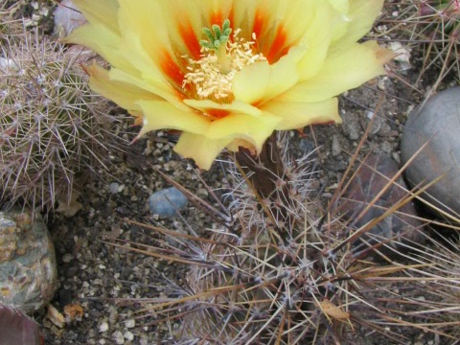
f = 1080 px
Q1. Measured side to side, is the gray rock seen at (390, 197) larger than 3.5 cm?
A1. no

Q2. Identify the one closer to the camera: the stamen cluster or the gray rock seen at (390, 197).
A2. stamen cluster

Q3. What's the physical length of the stamen cluster in centimeters? Just the number.
A3. 2.2

